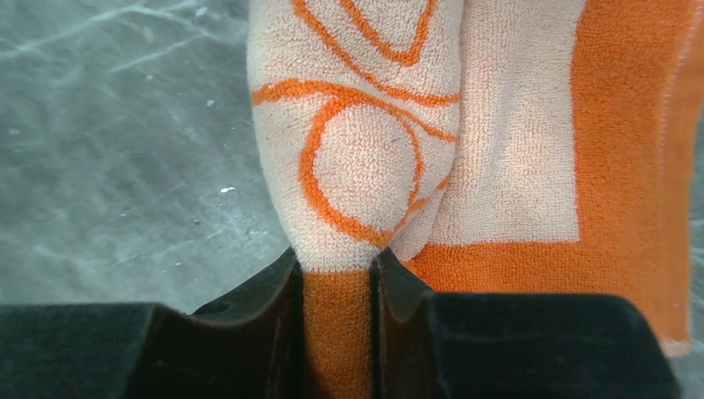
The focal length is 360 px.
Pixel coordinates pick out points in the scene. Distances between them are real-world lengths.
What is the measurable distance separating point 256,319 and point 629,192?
0.156 metres

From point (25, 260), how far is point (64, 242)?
0.028 m

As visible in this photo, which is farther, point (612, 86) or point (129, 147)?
point (129, 147)

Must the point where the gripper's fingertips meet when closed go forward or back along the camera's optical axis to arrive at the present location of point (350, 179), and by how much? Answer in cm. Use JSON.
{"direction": "back", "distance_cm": 4.2}

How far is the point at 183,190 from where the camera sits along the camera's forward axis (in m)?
0.193

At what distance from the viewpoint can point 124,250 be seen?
0.198 m

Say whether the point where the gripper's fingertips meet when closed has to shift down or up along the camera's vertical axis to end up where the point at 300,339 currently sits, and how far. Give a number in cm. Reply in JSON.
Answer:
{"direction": "down", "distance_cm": 2.0}

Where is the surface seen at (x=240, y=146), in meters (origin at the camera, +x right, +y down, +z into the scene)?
(-0.062, -0.027, 0.189)

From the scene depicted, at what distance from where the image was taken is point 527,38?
14.7 centimetres

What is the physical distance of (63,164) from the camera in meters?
0.201

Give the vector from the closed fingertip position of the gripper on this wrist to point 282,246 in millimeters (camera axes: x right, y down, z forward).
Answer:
(-34, 7, 38)

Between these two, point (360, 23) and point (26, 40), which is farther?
point (26, 40)

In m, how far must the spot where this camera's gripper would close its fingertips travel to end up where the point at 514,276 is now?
0.073

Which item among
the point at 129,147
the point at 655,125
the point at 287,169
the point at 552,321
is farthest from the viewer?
the point at 129,147

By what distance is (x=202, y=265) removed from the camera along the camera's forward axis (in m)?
0.192

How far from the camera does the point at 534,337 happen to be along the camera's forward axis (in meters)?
0.032

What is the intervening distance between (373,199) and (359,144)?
0.017 metres

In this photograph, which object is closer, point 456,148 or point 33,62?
point 456,148

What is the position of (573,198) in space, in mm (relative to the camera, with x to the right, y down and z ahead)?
(89, 0, 148)

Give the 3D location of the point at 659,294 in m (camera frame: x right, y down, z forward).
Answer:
(0.123, 0.040, 0.146)

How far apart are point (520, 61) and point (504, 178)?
4.9 centimetres

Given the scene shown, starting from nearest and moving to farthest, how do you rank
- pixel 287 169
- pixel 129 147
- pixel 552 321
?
1. pixel 552 321
2. pixel 287 169
3. pixel 129 147

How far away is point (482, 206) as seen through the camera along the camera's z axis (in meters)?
0.150

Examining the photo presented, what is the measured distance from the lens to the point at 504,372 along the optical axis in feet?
0.099

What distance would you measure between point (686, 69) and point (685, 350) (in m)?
0.115

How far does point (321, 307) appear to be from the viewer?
10.1cm
